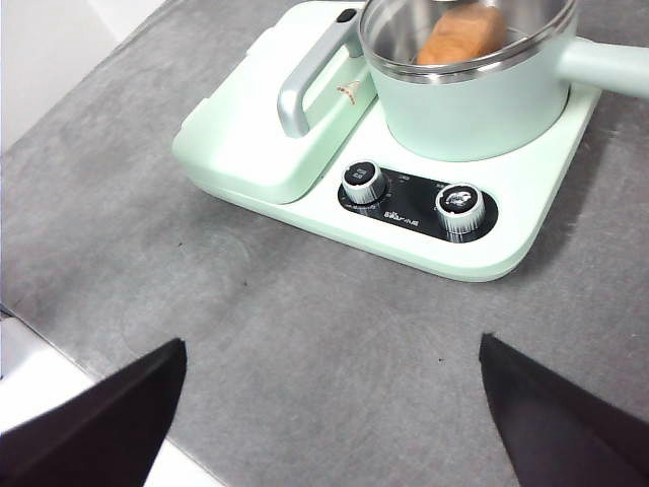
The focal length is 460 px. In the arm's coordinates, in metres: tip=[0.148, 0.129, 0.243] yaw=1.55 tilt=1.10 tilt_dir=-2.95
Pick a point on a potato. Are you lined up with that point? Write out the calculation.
Potato: pixel (461, 33)
Where the gripper would land if lowered straight down: below the picture
Gap right in the picture ≈ 0.067 m
Gap up in the picture ≈ 0.270 m
Picture right, in the arm's axes = (cos(yaw), sin(yaw)) = (cos(1.55), sin(1.55)) = (0.021, 1.000)
Picture up, in the arm's axes = (-sin(yaw), cos(yaw)) = (-1.000, 0.021)
Move = gap right × picture right + gap up × picture up = 0.067 × (0.021, 1.000) + 0.270 × (-1.000, 0.021) = (-0.269, 0.073) m
New position = tip + move = (0.148, 0.129) + (-0.269, 0.073) = (-0.121, 0.202) m
Length of the move = √((-0.269)² + 0.073²) = 0.279 m
Lined up (within 0.02 m)? 0.279 ≥ 0.02, so no
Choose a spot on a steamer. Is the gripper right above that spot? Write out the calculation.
Steamer: pixel (466, 113)
Where the gripper would land if lowered straight down: below the picture
Gap right in the picture ≈ 0.058 m
Gap up in the picture ≈ 0.228 m
Picture right, in the arm's axes = (cos(yaw), sin(yaw)) = (cos(1.55), sin(1.55)) = (0.021, 1.000)
Picture up, in the arm's axes = (-sin(yaw), cos(yaw)) = (-1.000, 0.021)
Move = gap right × picture right + gap up × picture up = 0.058 × (0.021, 1.000) + 0.228 × (-1.000, 0.021) = (-0.227, 0.063) m
New position = tip + move = (0.148, 0.129) + (-0.227, 0.063) = (-0.079, 0.192) m
Length of the move = √((-0.227)² + 0.063²) = 0.236 m
Lined up (within 0.02 m)? 0.236 ≥ 0.02, so no
